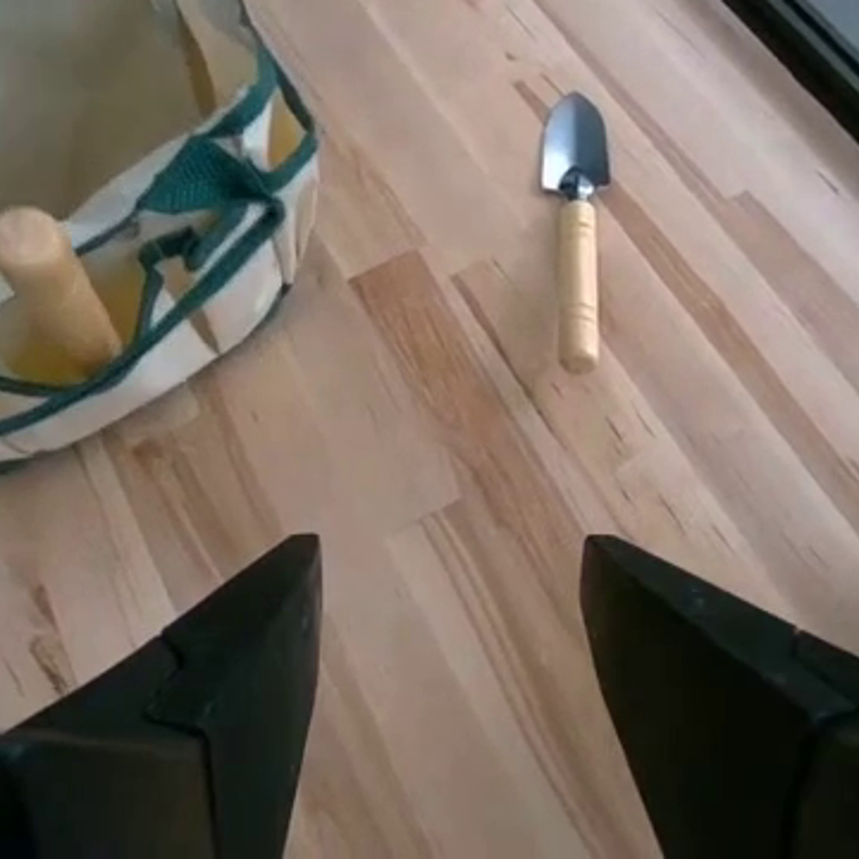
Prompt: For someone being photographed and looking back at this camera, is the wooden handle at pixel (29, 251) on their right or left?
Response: right

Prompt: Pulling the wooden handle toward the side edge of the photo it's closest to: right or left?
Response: left

